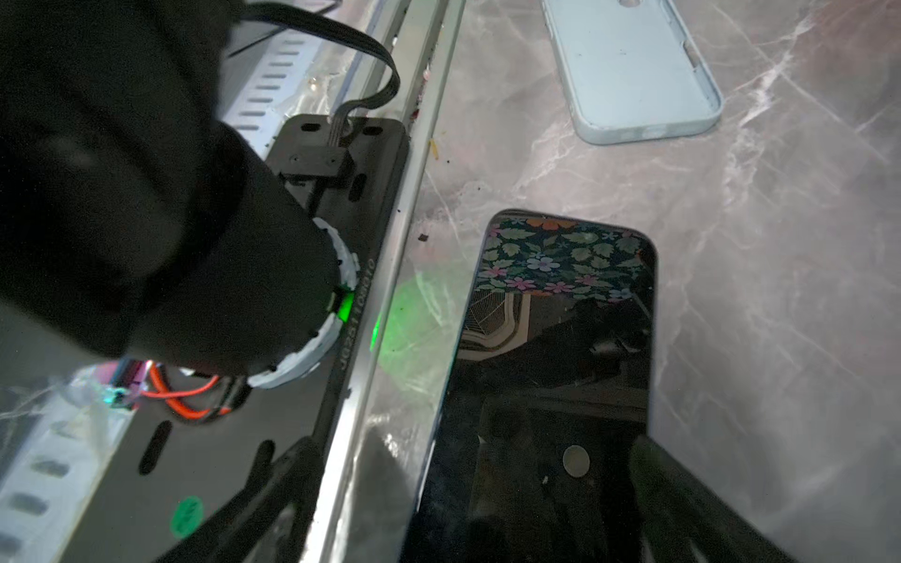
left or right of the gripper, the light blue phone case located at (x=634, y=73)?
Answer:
Right.
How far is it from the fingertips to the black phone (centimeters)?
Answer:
4.6 cm.
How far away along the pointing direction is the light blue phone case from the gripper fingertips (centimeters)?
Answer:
15.1 cm.
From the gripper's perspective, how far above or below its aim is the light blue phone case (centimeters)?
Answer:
10.2 cm up.
